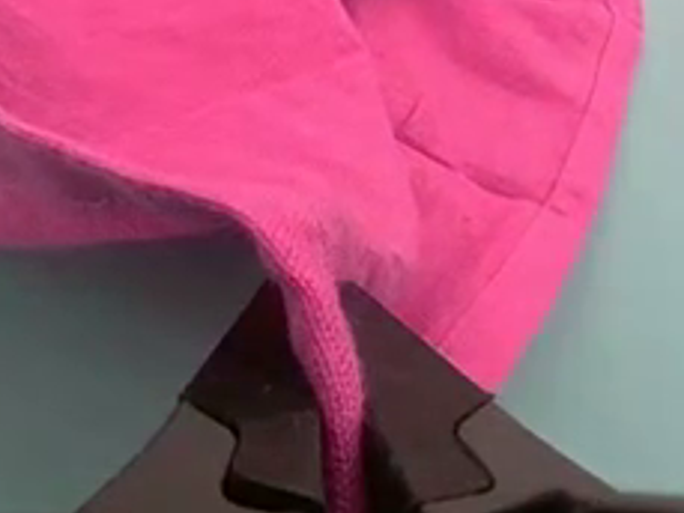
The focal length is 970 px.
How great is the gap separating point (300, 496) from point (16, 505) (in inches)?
5.55

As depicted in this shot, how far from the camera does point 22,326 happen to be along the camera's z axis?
0.21 m

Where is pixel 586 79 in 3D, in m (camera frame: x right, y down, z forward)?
(0.078, -0.058, 0.325)

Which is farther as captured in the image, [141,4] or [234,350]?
[141,4]

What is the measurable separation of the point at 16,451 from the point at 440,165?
143 millimetres

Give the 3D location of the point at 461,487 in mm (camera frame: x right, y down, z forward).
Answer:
(7, 15, 65)

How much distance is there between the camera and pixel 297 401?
0.08 meters

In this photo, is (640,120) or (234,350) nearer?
(234,350)

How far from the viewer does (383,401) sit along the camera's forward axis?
0.254 feet

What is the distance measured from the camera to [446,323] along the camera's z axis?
243mm

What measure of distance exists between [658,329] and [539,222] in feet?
0.14

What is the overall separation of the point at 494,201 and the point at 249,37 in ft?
0.27

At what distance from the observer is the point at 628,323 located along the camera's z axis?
11.05 inches

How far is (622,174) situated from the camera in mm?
325

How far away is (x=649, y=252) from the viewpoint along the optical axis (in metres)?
0.30

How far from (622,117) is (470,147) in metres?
0.08

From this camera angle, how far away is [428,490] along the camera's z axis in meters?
0.07

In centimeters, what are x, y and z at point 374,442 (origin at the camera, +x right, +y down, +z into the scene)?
(0.2, 1.3, 7.3)

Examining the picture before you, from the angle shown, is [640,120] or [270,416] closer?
[270,416]

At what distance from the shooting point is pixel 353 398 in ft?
0.26

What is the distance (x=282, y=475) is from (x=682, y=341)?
0.24m
